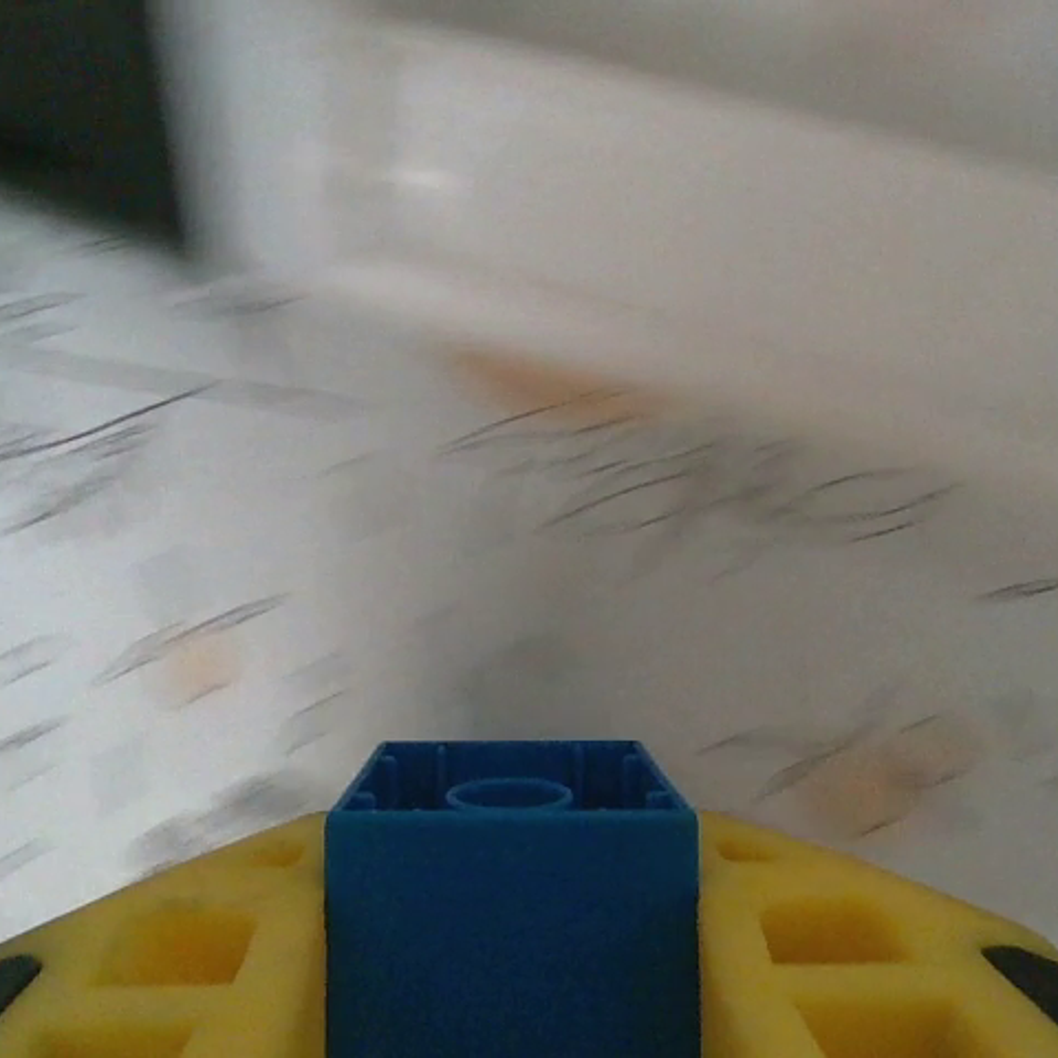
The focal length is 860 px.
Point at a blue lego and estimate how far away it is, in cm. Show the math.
Position in the image: (514, 880)
Edge pixels: (327, 899), (697, 899)
Size in the image = 697 - 327 = 370 px
Actual size ~ 3.0 cm
Depth = focal length * actual size / size in the image = 860 * 3.0 / 370 = 7.0 cm
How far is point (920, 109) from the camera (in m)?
0.11
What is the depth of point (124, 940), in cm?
6.5
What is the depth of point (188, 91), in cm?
7.6
